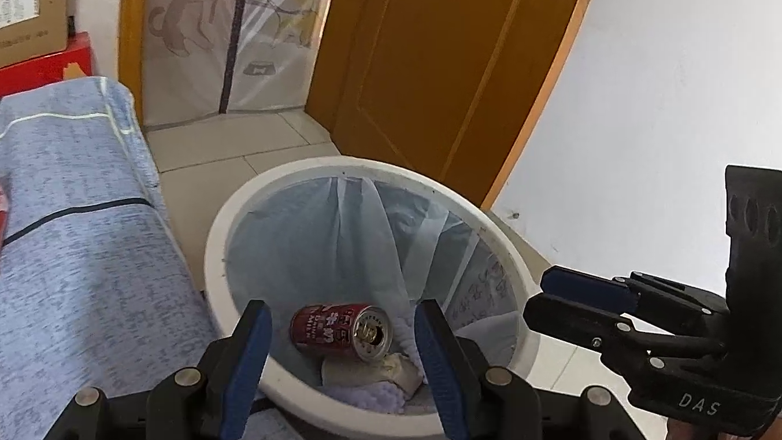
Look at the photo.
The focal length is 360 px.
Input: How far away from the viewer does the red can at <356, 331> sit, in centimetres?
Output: Roughly 27.4 centimetres from the viewpoint.
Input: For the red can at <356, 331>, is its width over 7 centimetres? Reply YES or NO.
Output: NO
